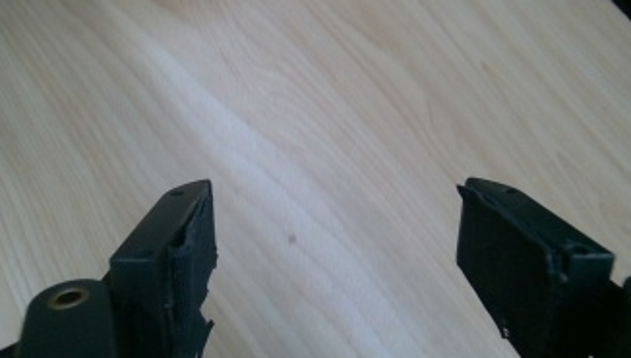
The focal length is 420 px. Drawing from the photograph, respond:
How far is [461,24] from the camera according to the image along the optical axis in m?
0.295

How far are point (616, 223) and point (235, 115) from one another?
23.9 cm

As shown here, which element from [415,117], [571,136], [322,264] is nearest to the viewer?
[322,264]

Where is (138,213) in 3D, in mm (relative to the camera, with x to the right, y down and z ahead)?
(-75, 15, 176)

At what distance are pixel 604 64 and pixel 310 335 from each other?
0.312 metres

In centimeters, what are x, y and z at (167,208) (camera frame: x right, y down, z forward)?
(-3.0, 0.6, 8.4)

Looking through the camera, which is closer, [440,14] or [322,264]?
[322,264]

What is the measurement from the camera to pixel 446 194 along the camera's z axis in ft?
0.760

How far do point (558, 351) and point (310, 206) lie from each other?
0.139 meters

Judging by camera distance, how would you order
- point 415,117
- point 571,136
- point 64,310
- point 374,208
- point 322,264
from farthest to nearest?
point 571,136 > point 415,117 > point 374,208 > point 322,264 > point 64,310

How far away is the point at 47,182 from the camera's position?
6.68 inches

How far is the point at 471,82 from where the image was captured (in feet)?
0.899

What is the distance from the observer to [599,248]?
2.71 inches

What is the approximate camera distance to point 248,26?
0.776 feet

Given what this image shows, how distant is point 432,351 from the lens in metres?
0.194

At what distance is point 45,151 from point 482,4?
0.300 m

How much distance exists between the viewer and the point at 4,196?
0.534ft

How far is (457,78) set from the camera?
0.272 metres

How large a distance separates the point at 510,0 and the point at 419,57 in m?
0.116

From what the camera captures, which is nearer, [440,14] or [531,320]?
[531,320]

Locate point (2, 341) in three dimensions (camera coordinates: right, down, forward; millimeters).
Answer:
(-111, 58, 145)

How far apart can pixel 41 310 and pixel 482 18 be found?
323mm

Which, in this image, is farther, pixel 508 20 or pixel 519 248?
pixel 508 20
